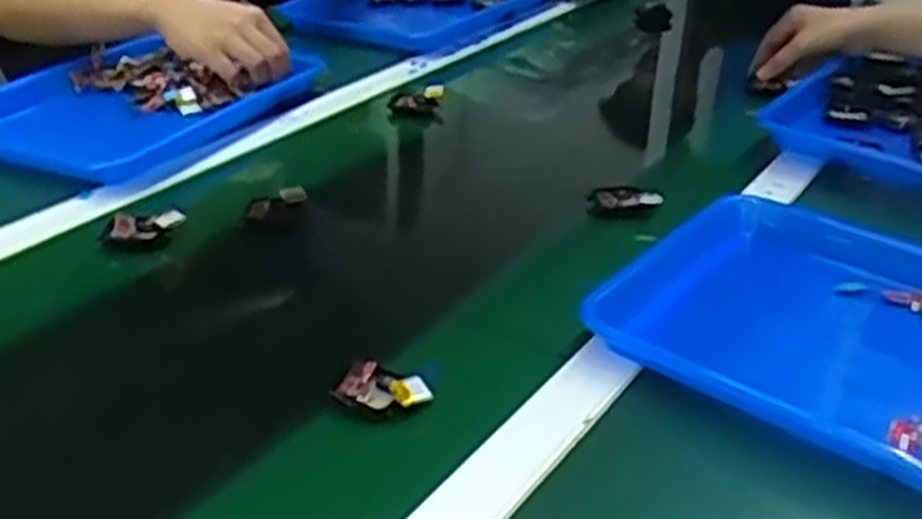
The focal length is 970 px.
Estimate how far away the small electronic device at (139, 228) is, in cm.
74.9
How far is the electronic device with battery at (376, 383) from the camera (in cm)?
57.3
